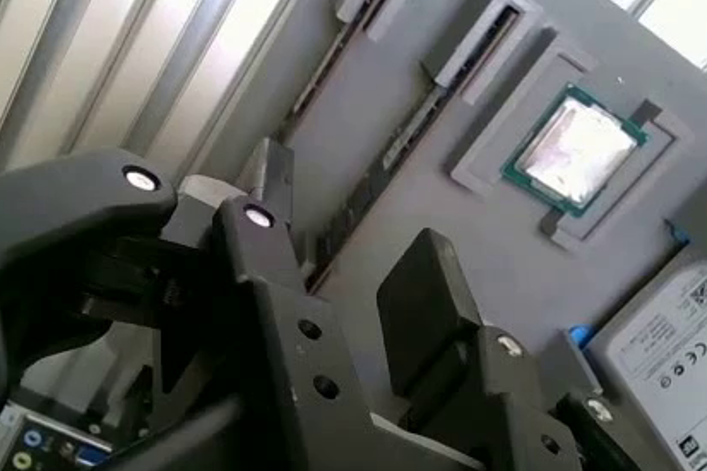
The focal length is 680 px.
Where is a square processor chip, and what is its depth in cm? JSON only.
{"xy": [582, 143], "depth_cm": 23.0}
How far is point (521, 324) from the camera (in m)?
0.280
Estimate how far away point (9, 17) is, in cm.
22.4
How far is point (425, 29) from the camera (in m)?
0.222
